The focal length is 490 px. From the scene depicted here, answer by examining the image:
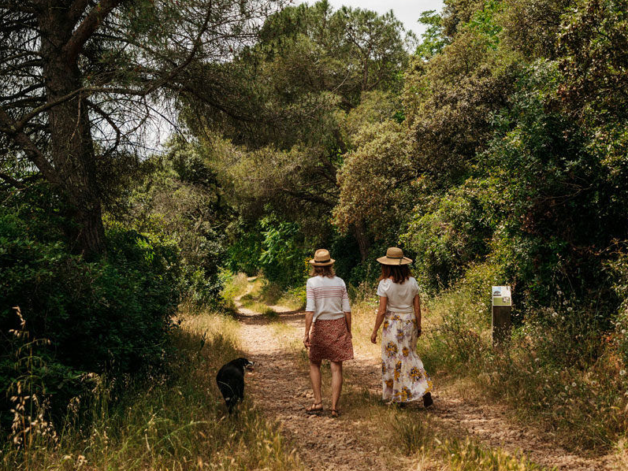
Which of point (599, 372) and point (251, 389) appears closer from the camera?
point (599, 372)

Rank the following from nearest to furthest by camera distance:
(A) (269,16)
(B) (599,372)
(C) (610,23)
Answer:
(B) (599,372) → (C) (610,23) → (A) (269,16)

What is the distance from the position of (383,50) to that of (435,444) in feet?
61.9

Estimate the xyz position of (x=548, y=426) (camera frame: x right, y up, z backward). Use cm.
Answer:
(239, -195, -492)

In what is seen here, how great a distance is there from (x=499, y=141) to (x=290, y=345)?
601 cm

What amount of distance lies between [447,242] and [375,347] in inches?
133

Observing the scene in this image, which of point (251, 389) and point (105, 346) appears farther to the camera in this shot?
point (251, 389)

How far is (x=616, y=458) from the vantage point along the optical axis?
13.5ft

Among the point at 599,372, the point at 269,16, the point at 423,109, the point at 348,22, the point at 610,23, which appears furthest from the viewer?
the point at 348,22

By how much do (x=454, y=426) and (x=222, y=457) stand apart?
2.49 m

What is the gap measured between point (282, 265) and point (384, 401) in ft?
60.9

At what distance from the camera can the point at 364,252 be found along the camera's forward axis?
19.3 meters

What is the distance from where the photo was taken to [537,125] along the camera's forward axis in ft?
23.5

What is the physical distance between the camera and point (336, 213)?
15803 mm

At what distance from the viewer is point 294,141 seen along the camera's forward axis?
9322 mm

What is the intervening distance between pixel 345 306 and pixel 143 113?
180 inches

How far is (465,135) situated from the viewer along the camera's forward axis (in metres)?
13.0

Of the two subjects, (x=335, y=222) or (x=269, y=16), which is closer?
(x=269, y=16)

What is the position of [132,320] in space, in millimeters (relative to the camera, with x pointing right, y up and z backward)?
(-2334, -1091, -6347)

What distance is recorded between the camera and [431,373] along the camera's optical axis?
7.20m

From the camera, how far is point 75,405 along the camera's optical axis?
4794 mm

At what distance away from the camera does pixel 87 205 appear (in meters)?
7.87

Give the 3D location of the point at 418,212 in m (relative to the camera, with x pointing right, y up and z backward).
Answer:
(2.92, 0.65, -13.41)
